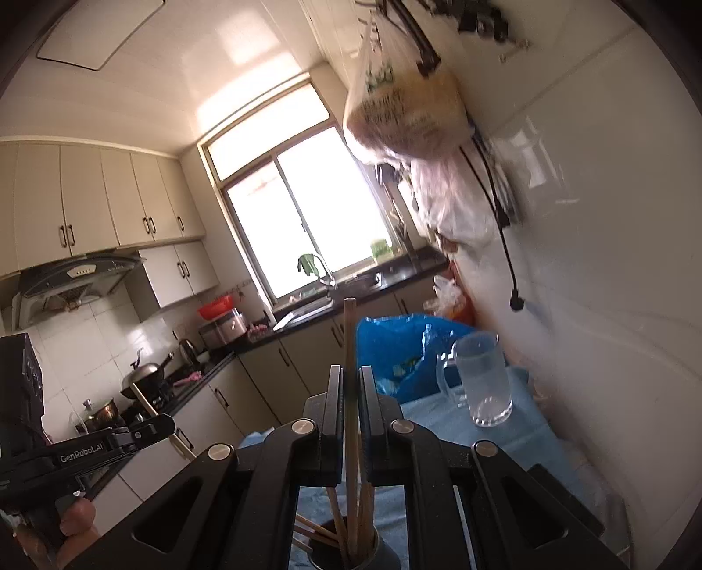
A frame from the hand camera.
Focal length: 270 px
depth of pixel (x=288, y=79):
1.65 m
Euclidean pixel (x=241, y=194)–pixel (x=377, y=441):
2.39 m
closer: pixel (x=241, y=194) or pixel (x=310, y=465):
Pixel (x=310, y=465)
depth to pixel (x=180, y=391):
1.23 m
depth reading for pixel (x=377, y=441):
0.07 m
